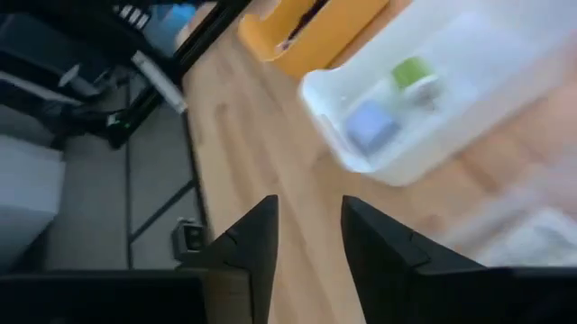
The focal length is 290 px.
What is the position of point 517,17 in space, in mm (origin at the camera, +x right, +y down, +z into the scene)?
(215, -135, 272)

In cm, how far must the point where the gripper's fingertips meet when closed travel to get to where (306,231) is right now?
23.8

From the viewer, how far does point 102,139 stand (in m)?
0.733

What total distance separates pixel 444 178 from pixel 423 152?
0.151ft

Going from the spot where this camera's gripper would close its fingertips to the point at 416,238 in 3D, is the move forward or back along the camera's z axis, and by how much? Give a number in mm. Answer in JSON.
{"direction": "back", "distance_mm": 37}

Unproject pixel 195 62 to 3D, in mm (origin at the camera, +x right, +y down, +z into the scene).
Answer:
(-206, -225, 662)

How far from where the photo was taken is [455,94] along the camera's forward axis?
0.283 m

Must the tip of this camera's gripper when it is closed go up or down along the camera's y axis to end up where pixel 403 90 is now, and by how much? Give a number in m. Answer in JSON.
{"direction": "up", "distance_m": 0.090}

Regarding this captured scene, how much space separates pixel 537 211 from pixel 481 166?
0.052 metres

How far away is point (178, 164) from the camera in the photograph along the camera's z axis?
2.189 metres

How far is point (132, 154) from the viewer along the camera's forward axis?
9.134ft

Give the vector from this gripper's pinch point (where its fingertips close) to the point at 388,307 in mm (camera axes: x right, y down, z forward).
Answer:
(14, 17, -38)

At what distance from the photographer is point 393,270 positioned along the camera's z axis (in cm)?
6.8

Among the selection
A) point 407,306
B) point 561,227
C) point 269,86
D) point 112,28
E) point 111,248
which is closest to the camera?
point 407,306

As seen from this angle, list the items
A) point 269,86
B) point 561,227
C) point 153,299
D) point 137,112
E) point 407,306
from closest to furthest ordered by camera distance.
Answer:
1. point 153,299
2. point 407,306
3. point 561,227
4. point 269,86
5. point 137,112

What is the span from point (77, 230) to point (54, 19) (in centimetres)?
320.8

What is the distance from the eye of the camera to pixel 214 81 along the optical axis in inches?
22.93

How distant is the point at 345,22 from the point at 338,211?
233 mm

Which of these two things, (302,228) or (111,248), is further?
(111,248)

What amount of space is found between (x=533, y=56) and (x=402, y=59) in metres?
0.114

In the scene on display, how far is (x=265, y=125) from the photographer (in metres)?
0.444

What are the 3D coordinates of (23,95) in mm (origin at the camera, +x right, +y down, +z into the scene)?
(-541, -137, 600)

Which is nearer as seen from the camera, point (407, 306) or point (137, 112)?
point (407, 306)

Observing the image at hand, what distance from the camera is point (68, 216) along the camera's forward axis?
3.321 metres

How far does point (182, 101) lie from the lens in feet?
2.022

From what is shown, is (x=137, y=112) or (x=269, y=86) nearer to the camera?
(x=269, y=86)

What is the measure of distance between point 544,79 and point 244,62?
428 millimetres
